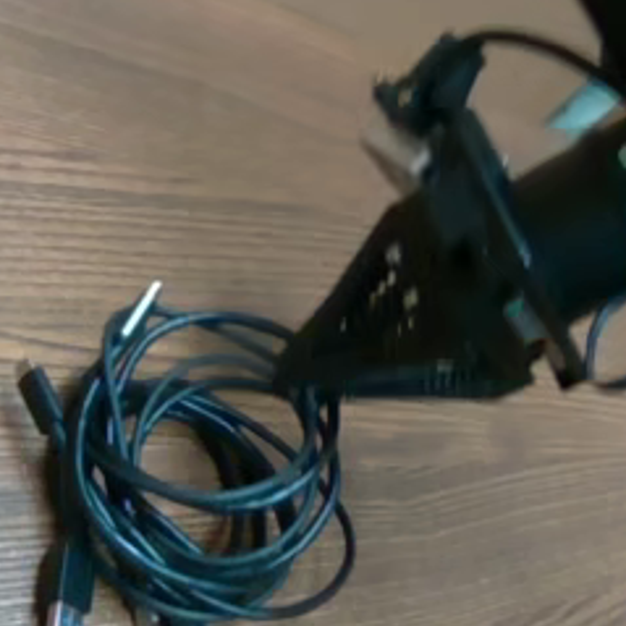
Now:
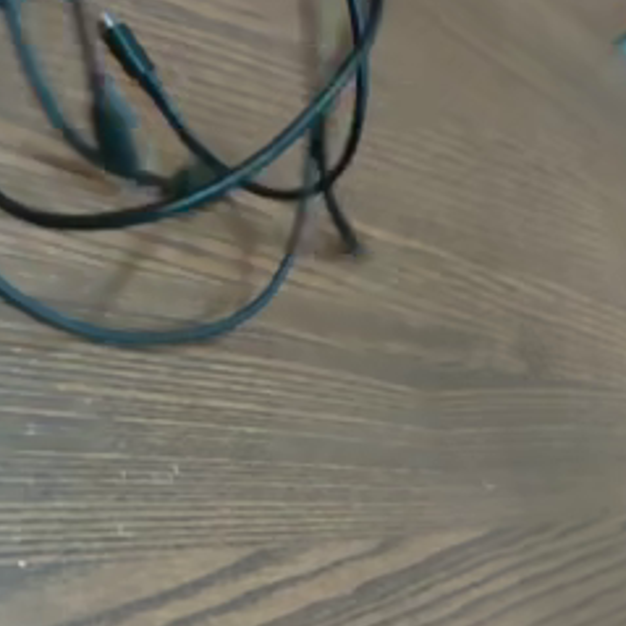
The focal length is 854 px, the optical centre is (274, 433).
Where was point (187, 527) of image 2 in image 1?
out of view
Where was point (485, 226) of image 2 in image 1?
hidden
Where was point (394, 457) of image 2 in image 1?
[382, 571]
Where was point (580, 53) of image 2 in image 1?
[512, 140]
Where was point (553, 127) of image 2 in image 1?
hidden
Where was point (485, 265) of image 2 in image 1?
hidden
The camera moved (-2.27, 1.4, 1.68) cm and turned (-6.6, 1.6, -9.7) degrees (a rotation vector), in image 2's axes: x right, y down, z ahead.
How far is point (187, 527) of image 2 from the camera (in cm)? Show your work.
Same point in image 1: out of view, so can't triangulate
Estimated depth ≈ 29.0 cm
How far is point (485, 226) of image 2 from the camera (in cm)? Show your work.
Same point in image 1: hidden, so can't triangulate
Estimated depth ≈ 53.8 cm
